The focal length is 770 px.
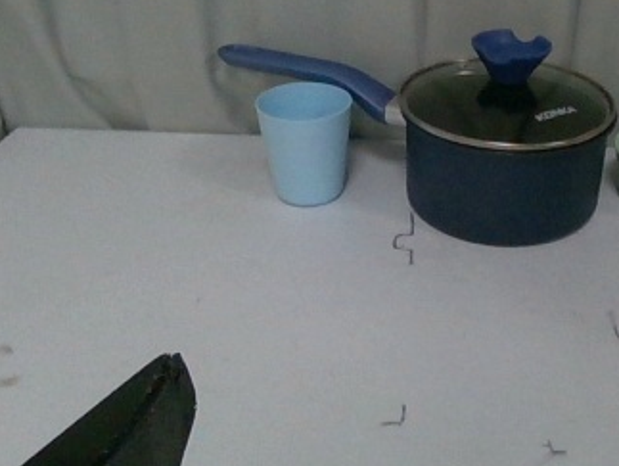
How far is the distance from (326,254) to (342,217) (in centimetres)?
5.2

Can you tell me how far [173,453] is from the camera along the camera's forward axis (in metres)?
0.100

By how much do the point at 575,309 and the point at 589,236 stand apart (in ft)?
0.315

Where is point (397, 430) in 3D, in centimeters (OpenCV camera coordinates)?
(5.0, 11.0, 42.8)

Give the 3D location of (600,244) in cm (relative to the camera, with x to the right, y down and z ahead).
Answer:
(22.4, 0.9, 56.6)

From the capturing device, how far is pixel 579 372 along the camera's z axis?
1.482ft

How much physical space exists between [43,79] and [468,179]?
427 millimetres

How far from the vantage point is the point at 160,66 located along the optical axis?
709mm

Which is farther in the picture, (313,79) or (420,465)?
(313,79)

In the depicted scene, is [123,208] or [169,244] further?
[123,208]

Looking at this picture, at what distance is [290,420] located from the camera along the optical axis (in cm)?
44.1

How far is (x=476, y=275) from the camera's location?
54.4 cm

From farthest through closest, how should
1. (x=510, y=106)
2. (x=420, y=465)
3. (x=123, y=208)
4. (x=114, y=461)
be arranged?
(x=123, y=208) → (x=510, y=106) → (x=420, y=465) → (x=114, y=461)

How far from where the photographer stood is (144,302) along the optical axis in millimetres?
550

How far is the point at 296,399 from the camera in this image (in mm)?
455

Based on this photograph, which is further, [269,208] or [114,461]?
[269,208]

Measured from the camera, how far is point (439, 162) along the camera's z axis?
1.809ft

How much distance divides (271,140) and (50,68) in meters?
0.253

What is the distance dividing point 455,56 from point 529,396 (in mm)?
330

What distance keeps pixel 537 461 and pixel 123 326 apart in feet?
0.917

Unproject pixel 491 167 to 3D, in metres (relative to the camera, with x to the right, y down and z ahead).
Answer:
(0.129, -0.046, 0.528)

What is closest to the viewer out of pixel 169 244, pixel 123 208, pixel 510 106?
pixel 510 106

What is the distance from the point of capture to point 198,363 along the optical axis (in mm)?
490
